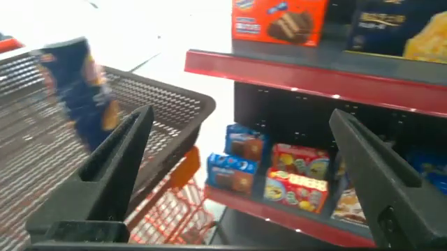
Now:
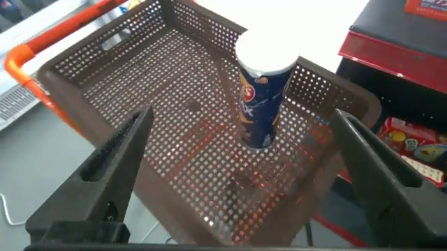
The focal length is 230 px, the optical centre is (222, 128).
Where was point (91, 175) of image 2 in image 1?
on the gripper
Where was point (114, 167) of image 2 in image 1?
on the gripper
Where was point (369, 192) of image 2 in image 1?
on the gripper
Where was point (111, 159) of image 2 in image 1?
on the gripper
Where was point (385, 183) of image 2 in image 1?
on the gripper
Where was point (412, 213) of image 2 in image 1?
on the gripper
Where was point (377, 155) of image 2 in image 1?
on the gripper
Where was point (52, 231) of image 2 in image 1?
on the gripper
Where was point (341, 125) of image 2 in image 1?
on the gripper
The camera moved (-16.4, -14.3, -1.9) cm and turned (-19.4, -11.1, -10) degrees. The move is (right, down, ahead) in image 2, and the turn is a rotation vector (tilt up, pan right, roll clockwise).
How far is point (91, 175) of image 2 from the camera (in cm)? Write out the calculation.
In image 1: it moves with the camera, so can't triangulate
Depth ≈ 8.3 cm
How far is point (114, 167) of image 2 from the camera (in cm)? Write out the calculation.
In image 1: it moves with the camera, so can't triangulate
Depth ≈ 8.2 cm
